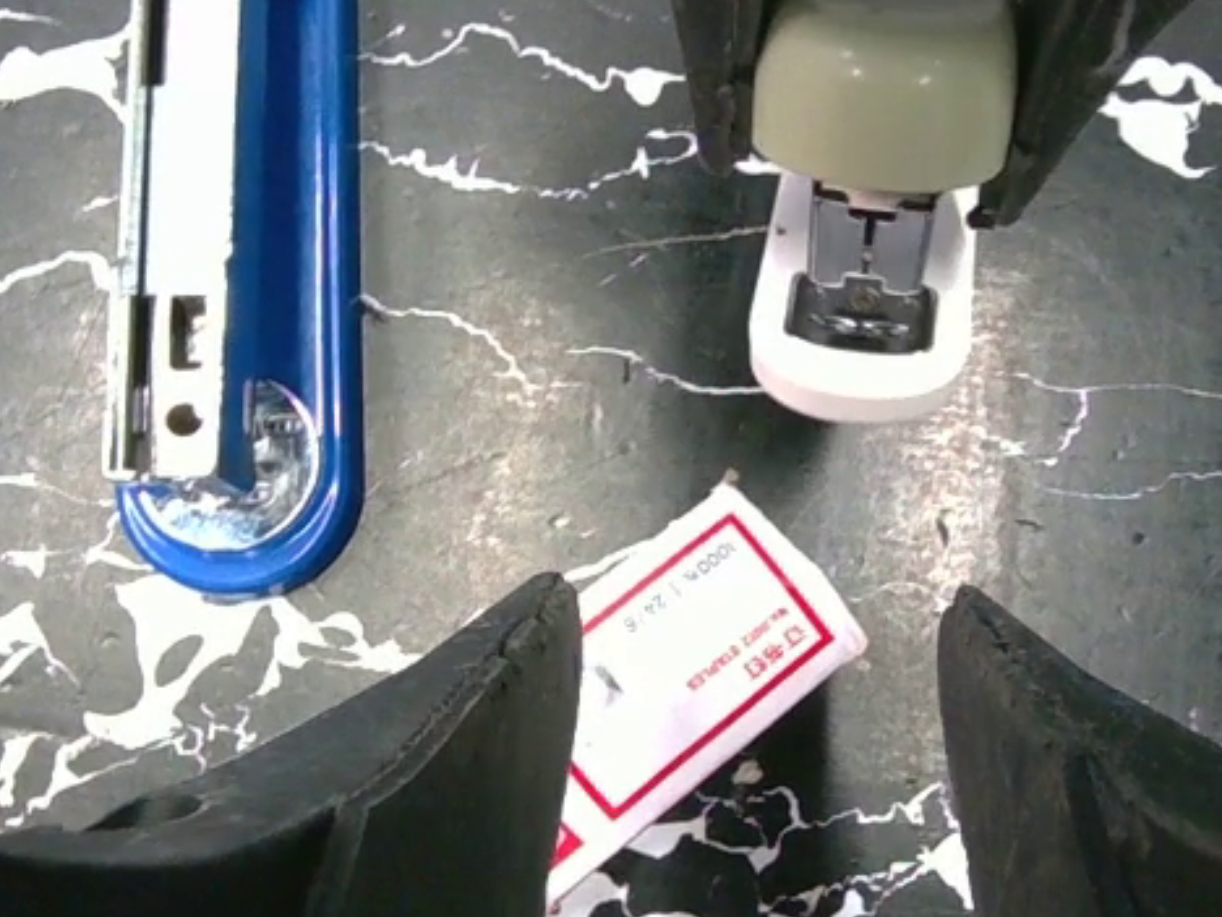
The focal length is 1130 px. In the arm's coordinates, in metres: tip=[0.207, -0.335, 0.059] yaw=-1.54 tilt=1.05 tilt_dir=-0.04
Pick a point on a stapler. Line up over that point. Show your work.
Stapler: at (236, 299)
Going straight down, the gripper lands at: (741, 609)
Gap right in the image ≈ -0.076 m
Gap up in the image ≈ 0.044 m
Image right, in the arm's axes = (cos(yaw), sin(yaw)) = (cos(-1.54), sin(-1.54)) = (0.031, -1.000)
Image up, in the arm's axes = (-sin(yaw), cos(yaw)) = (1.000, 0.031)
Move = gap right · image right + gap up · image up = -0.076 · (0.031, -1.000) + 0.044 · (1.000, 0.031) = (0.042, 0.077) m
Target = tip + move = (0.207, -0.335) + (0.042, 0.077) = (0.249, -0.258) m
Length of the move = √(0.042² + 0.077²) = 0.088 m
Already lined up (within 0.02 m)? 0.088 ≥ 0.02, so no
